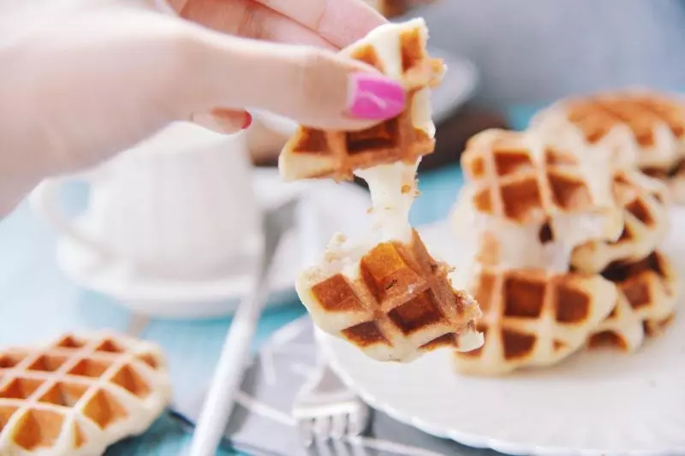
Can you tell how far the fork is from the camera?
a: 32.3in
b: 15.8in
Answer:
b
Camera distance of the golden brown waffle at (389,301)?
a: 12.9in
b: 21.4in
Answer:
a
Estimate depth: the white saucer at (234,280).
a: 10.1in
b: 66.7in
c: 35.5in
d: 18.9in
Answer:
d
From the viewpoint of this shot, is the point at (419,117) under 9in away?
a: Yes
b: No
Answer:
b
